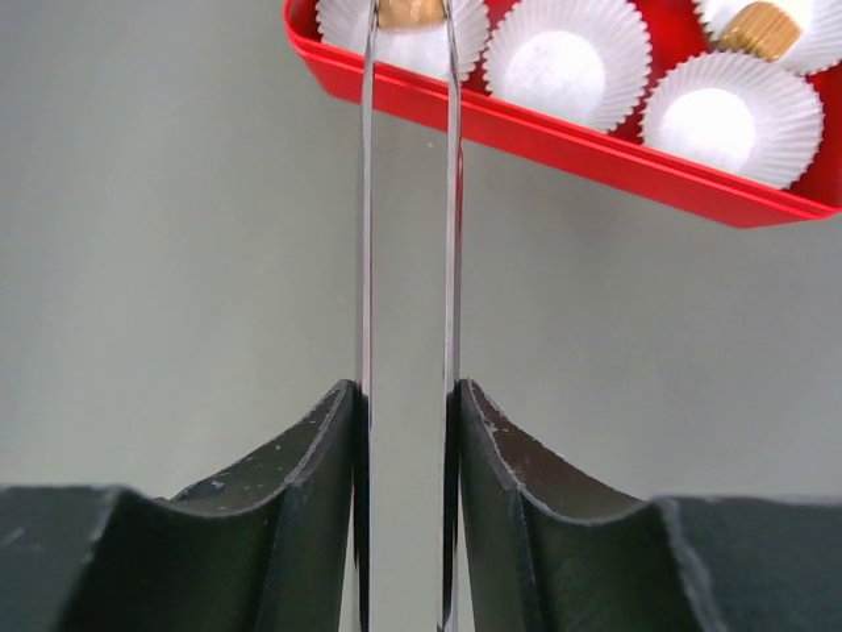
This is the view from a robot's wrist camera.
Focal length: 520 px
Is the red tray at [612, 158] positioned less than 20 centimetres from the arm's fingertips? yep
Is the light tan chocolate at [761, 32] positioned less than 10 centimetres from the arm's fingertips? nope
